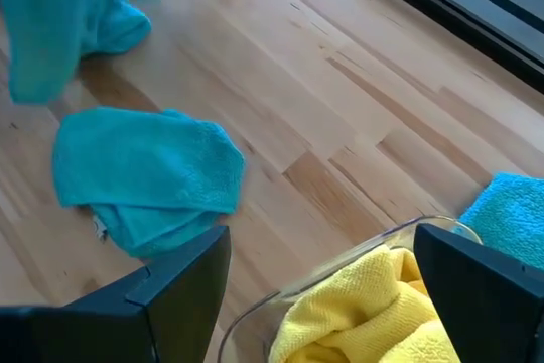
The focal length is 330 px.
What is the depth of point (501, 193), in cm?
29.3
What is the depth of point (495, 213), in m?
0.283
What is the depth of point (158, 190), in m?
0.295
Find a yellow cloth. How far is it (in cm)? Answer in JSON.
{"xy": [363, 321], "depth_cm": 19.0}
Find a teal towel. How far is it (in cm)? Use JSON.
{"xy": [150, 166], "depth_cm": 30.1}
